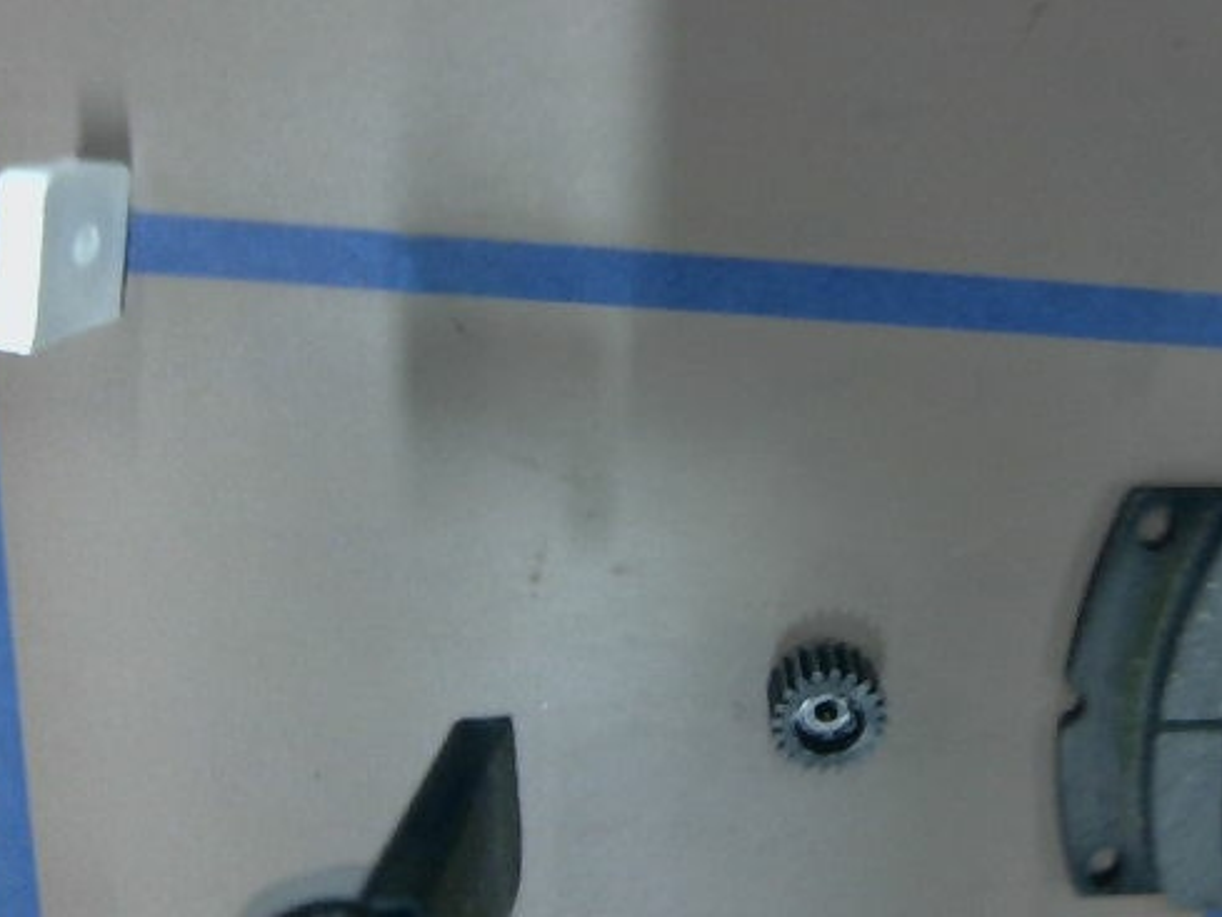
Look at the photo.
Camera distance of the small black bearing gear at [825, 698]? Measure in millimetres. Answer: Close to 212 millimetres.
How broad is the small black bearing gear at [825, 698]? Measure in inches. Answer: It's about 0.9 inches across.
